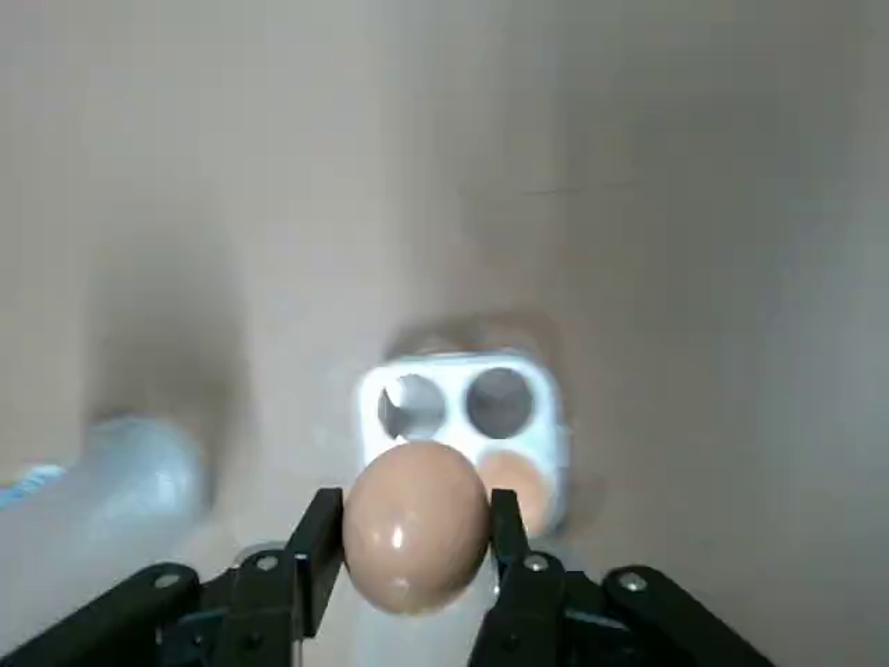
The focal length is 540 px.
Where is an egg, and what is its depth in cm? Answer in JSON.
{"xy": [414, 524], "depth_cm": 13.6}
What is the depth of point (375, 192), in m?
0.299
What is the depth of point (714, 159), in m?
0.285
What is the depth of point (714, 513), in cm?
31.8
